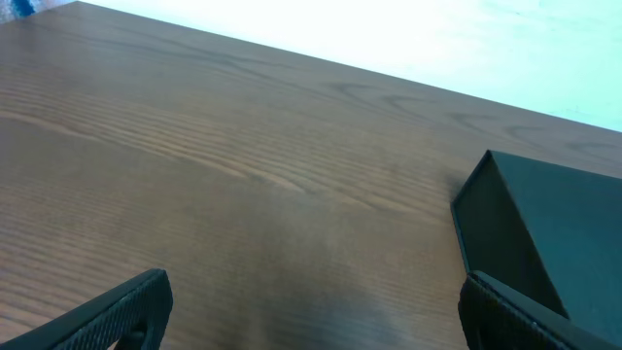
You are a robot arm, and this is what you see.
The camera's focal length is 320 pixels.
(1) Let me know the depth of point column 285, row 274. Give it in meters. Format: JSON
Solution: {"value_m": 0.256}
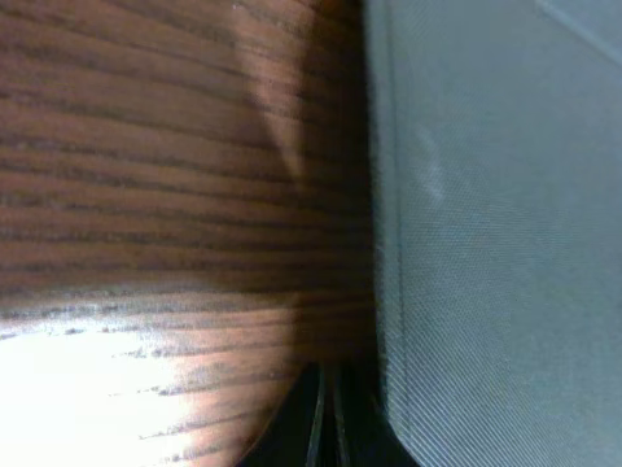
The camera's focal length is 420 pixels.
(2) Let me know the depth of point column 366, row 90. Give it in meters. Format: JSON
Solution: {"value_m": 0.107}
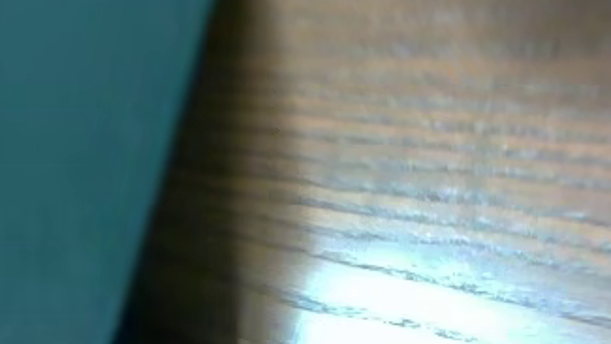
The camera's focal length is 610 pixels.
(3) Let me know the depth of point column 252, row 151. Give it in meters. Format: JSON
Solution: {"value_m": 0.193}
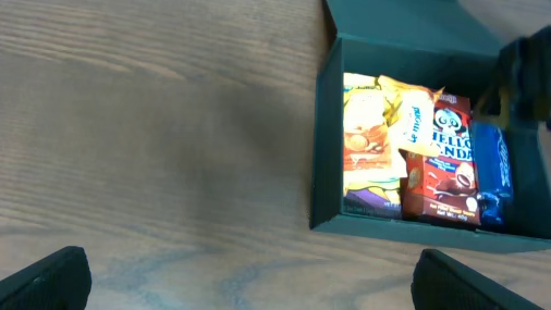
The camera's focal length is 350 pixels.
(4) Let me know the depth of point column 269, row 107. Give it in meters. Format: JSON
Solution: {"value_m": 0.400}
